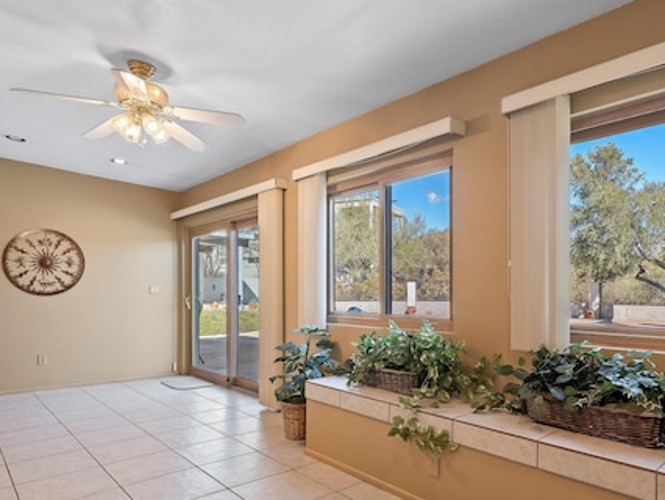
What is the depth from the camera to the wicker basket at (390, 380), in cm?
286.7
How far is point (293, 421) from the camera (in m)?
3.568
